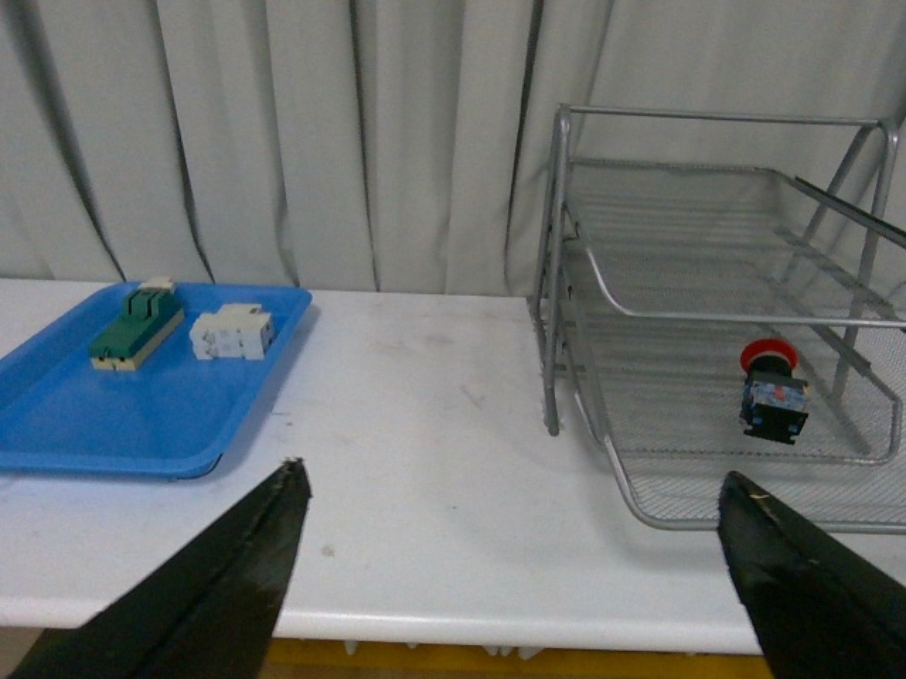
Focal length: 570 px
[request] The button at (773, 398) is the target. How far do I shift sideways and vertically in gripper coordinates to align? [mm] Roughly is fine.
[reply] 207 to the right / 148 down
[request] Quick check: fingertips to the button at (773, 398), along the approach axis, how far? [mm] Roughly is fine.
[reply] 231
